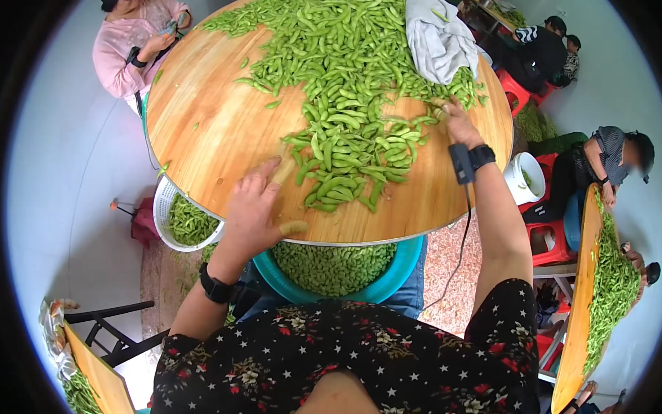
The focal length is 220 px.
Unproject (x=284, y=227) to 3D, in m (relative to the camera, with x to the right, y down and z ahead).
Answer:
(-0.070, 0.030, 0.324)

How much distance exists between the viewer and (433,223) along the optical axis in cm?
37.0

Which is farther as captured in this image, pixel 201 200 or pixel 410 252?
pixel 410 252

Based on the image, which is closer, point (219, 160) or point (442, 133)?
point (219, 160)

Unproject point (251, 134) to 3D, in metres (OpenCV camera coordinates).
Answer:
(-0.152, -0.137, 0.384)

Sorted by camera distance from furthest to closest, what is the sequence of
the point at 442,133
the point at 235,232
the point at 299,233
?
1. the point at 442,133
2. the point at 299,233
3. the point at 235,232

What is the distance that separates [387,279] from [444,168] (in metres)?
0.291

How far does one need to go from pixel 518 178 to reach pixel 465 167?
1020mm

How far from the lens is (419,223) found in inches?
14.48

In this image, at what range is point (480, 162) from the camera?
1.034ft

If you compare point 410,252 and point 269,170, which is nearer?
point 269,170

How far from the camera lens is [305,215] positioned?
1.168ft

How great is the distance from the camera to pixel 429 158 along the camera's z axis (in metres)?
0.406

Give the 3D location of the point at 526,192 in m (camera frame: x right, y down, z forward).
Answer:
(1.112, -0.092, 0.888)

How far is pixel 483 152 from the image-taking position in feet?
1.025

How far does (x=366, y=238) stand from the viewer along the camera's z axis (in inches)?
13.99

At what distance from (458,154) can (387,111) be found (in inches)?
7.20

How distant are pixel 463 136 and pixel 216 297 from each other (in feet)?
1.647

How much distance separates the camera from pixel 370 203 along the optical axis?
0.365 m

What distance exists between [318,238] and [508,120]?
66.7cm

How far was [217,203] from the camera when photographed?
350 millimetres

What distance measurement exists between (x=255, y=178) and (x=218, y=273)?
15.2cm

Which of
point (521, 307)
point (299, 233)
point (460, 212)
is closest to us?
point (521, 307)
